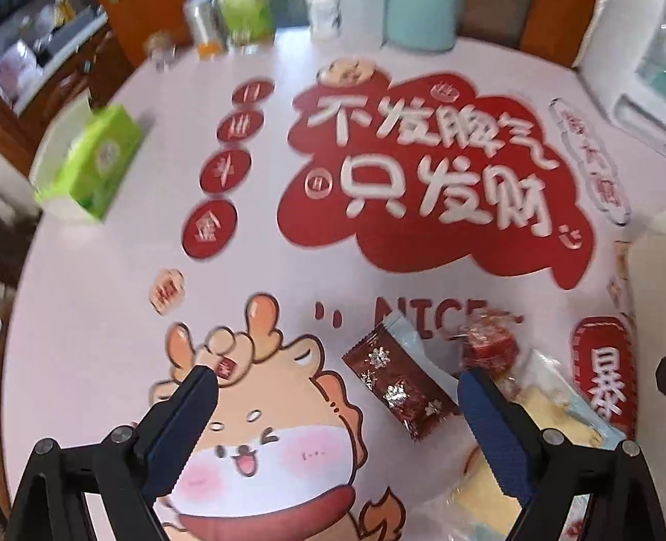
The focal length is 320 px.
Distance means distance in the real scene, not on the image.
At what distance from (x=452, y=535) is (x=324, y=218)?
0.270 meters

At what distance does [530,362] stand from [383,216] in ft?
0.548

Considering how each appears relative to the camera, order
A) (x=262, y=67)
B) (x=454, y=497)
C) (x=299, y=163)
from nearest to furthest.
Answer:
(x=454, y=497) → (x=299, y=163) → (x=262, y=67)

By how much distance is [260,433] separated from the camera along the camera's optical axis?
0.193 metres

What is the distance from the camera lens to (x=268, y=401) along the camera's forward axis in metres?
0.202

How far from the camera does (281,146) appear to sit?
0.290 metres

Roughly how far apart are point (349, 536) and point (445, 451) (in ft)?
0.302

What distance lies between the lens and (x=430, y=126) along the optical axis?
0.293 metres

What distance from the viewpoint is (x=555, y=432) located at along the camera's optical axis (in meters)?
0.062

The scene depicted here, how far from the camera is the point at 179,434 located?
7.5cm

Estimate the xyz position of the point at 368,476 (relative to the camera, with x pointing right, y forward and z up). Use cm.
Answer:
(2.4, 17.8, -13.8)

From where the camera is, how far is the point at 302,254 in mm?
243

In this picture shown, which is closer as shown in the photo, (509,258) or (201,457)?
(201,457)

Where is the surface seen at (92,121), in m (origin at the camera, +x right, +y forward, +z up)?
(-0.275, 0.252, 0.175)

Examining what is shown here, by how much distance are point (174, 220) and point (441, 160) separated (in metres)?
0.256

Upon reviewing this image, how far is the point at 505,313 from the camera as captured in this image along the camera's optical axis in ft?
0.660

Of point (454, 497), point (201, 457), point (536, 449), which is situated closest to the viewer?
point (536, 449)

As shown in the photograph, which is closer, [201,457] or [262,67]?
[201,457]

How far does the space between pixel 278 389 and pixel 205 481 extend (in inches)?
3.76

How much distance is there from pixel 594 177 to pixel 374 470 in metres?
0.387

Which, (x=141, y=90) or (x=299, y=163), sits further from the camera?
(x=141, y=90)

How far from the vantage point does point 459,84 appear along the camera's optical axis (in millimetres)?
325

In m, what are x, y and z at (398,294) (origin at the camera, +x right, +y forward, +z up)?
(0.048, 0.227, -0.017)
